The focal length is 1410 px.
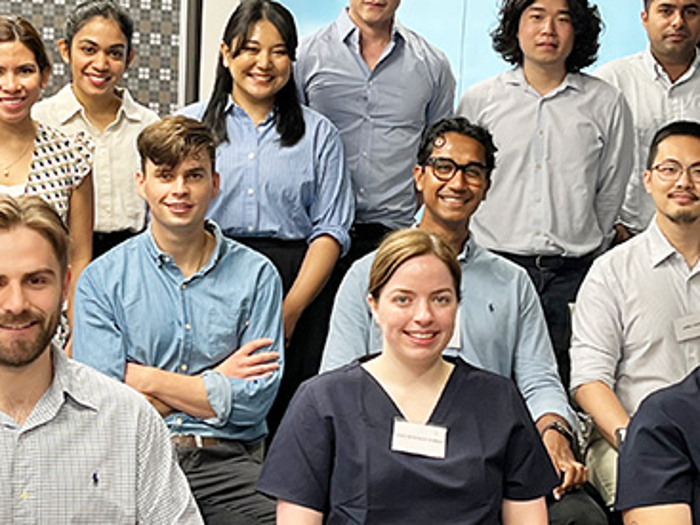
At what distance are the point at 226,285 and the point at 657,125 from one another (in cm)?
179

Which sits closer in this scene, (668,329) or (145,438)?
(145,438)

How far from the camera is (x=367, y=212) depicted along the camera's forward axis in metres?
4.39

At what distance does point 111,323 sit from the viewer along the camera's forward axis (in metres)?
3.39

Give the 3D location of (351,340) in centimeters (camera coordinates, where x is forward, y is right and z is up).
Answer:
(339, 0, -19)

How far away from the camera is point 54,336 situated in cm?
246

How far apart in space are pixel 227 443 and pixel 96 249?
3.26ft

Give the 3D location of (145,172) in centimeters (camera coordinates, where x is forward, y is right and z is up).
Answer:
(344, -50, 22)

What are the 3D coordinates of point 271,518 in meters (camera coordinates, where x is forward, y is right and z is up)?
(3.20, -0.18, -0.58)

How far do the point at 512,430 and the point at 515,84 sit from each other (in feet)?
5.84

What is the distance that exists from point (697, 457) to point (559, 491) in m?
0.64

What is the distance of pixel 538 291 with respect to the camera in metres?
4.18

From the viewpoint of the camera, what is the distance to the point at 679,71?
4.63 m

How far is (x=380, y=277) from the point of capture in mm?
2834

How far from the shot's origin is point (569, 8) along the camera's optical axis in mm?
4213

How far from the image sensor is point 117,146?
4.10 meters

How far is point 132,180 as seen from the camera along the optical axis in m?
4.11

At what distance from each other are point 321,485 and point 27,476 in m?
0.60

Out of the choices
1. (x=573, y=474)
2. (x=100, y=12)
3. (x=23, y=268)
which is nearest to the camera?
(x=23, y=268)

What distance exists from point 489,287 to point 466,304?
0.24 feet

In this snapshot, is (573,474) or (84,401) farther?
(573,474)

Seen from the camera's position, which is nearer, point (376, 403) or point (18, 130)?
point (376, 403)

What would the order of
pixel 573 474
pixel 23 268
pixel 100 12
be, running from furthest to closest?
1. pixel 100 12
2. pixel 573 474
3. pixel 23 268
